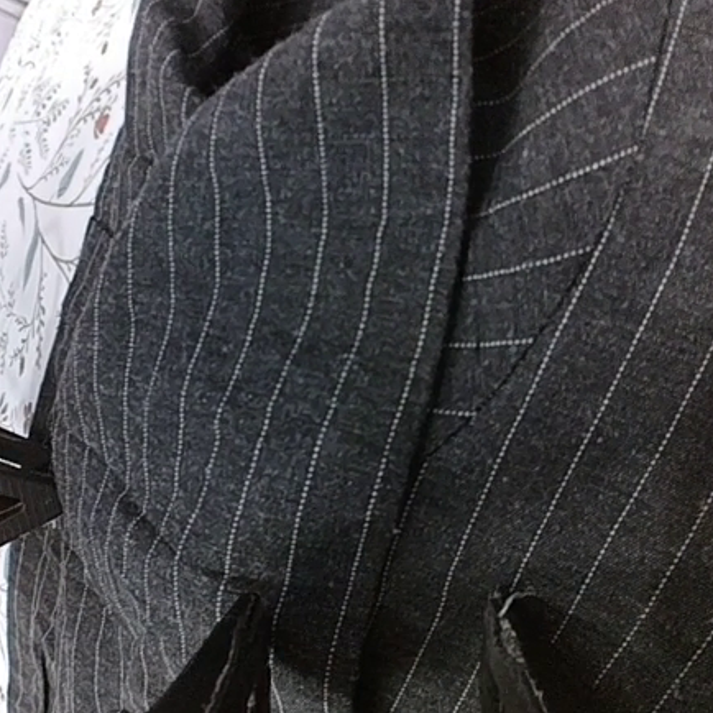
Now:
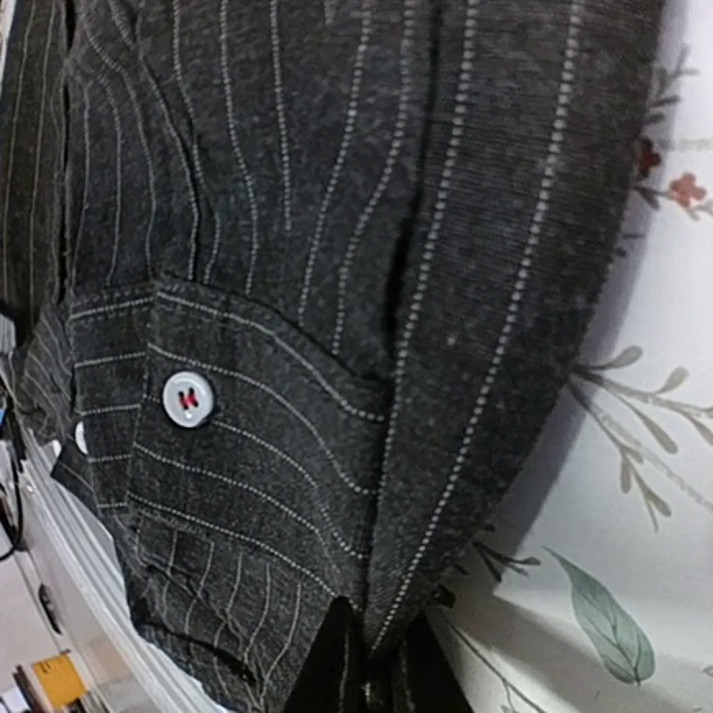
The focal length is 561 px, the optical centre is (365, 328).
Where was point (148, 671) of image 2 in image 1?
out of view
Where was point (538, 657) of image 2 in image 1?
out of view
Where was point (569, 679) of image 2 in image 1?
out of view
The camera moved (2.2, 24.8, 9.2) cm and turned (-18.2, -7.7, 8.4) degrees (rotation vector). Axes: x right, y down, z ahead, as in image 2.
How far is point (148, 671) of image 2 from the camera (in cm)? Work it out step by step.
Match in image 1: out of view, so can't triangulate
Estimated depth ≈ 29.2 cm
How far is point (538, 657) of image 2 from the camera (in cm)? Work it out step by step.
Match in image 1: out of view, so can't triangulate
Estimated depth ≈ 8.4 cm
